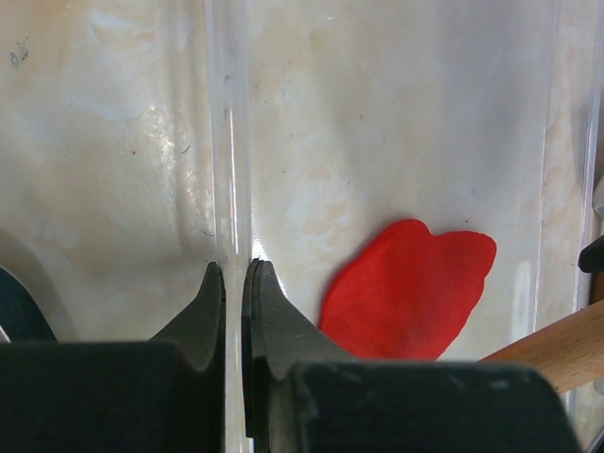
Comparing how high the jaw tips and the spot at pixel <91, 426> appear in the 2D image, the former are higher.
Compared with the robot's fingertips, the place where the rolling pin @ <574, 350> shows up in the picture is lower.
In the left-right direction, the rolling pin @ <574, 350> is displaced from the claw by 12.3 cm right.
